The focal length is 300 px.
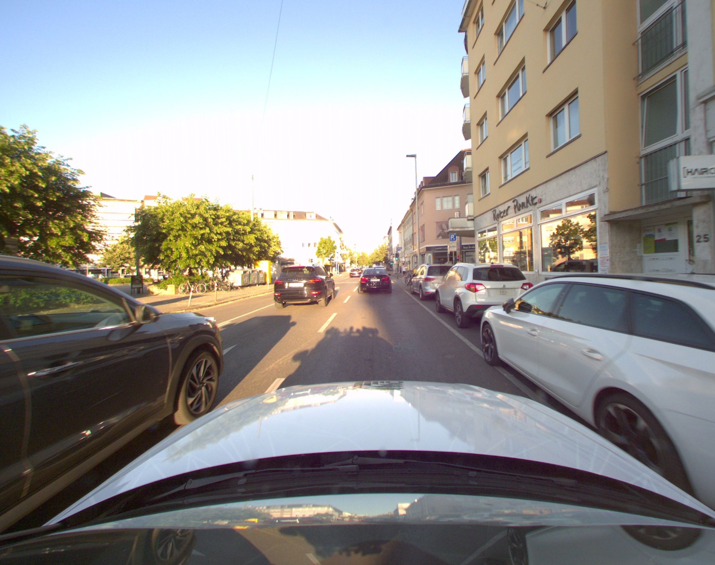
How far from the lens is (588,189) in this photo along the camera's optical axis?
341 inches

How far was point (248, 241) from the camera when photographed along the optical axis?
27326mm

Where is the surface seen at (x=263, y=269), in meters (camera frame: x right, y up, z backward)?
(-9.44, 1.34, -31.29)

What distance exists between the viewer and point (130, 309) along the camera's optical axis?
256cm

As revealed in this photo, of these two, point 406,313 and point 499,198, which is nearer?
point 406,313

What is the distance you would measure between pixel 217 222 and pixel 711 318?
2601cm

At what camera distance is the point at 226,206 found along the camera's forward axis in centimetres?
2494

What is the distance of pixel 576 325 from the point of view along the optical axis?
2.63 m

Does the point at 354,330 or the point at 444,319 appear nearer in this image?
the point at 354,330

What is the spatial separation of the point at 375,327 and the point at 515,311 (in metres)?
4.20

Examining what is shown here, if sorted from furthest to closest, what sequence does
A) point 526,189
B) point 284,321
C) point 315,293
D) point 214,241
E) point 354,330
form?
point 214,241, point 526,189, point 315,293, point 284,321, point 354,330

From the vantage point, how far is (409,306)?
37.9ft

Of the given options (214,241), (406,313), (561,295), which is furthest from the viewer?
(214,241)

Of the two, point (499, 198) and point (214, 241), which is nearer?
point (499, 198)

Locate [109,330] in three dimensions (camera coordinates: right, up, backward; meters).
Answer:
(-1.73, -0.33, -2.25)

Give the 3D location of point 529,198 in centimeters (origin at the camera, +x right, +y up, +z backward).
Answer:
(713, 342, -1201)

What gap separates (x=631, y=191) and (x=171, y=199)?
81.5 feet

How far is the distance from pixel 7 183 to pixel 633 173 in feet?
69.3

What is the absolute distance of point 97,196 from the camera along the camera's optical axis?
50.3ft

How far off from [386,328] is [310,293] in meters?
4.28

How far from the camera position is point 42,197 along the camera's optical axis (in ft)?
44.4

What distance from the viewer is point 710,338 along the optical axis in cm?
161

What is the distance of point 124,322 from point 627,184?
11.0m
